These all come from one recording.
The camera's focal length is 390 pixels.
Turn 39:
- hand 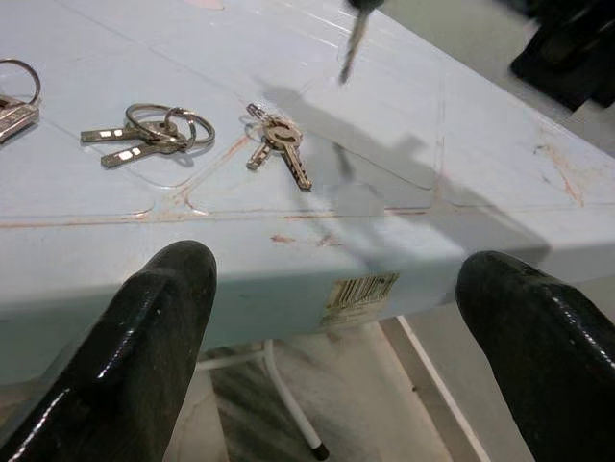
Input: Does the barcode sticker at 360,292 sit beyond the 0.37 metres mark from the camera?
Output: nope
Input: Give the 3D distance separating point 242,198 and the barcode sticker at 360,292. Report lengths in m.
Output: 0.066 metres
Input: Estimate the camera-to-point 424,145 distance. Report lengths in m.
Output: 0.267 metres
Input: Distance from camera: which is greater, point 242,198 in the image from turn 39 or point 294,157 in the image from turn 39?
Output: point 294,157 in the image from turn 39
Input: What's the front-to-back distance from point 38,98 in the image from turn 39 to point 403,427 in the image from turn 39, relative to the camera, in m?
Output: 0.693 metres
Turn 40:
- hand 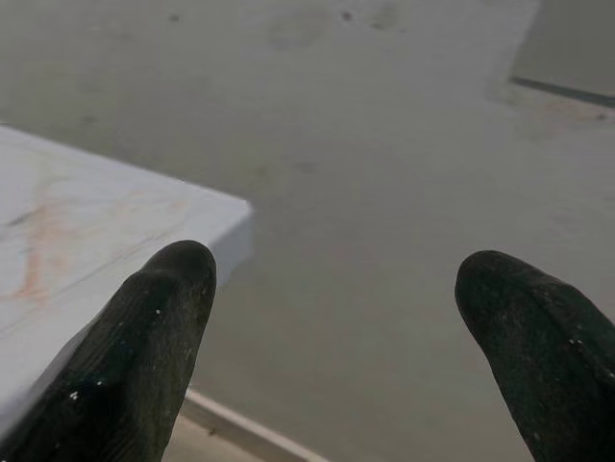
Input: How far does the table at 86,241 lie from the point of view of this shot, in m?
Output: 0.236 metres
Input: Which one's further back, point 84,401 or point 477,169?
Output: point 477,169
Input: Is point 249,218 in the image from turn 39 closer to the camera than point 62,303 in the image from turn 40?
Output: yep
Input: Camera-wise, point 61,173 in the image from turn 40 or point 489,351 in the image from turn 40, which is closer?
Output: point 489,351 in the image from turn 40
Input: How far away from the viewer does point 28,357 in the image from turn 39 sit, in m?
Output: 0.118 metres
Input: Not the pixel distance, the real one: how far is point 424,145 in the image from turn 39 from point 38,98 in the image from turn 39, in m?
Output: 0.223 metres
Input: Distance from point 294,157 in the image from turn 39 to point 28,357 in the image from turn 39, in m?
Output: 0.139 metres
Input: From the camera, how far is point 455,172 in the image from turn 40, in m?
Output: 0.419 metres
